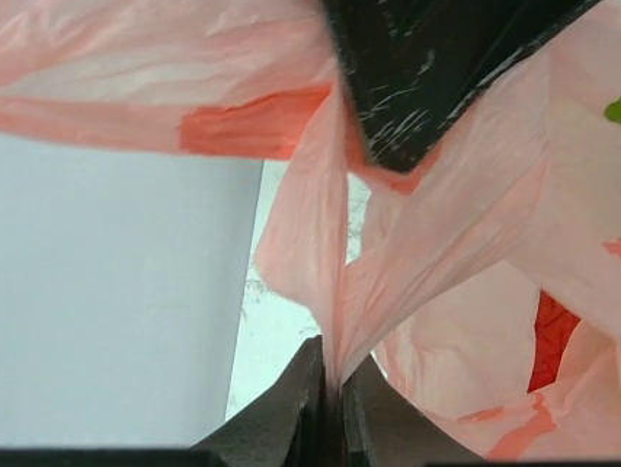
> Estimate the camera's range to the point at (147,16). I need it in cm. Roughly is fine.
11 cm
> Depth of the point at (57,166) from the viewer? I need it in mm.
493 mm
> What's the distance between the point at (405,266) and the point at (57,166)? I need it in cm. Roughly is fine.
44 cm
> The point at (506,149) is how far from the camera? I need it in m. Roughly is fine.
0.14 m
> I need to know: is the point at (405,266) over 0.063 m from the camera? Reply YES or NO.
YES
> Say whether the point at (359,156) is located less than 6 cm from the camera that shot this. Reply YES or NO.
NO
